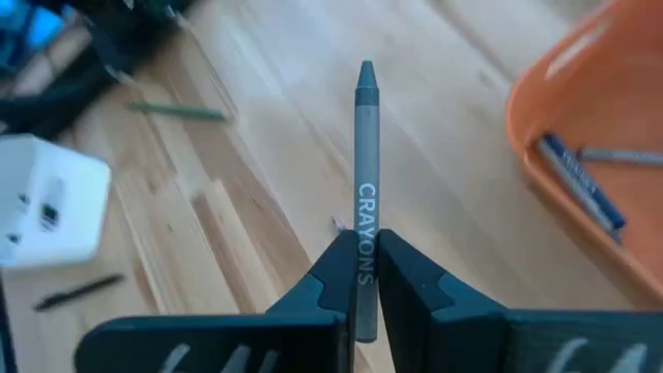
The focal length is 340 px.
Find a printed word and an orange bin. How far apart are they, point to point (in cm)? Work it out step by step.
Printed word: at (365, 240), depth: about 9.8 cm
Orange bin: at (548, 114), depth: about 24.8 cm
Offset across the image: about 16.4 cm
Depth offset = 24.8 - 9.8 = 15.0 cm
Total distance = sqrt(offset across the image^2 + depth offset^2) = sqrt(16.4^2 + 15.0^2) = 22.2 cm
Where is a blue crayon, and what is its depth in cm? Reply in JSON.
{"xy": [582, 181], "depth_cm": 23.4}
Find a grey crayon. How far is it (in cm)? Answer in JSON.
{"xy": [365, 177], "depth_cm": 9.7}
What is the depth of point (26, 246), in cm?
32.2
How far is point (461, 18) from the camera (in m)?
0.289
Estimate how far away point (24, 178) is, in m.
0.339
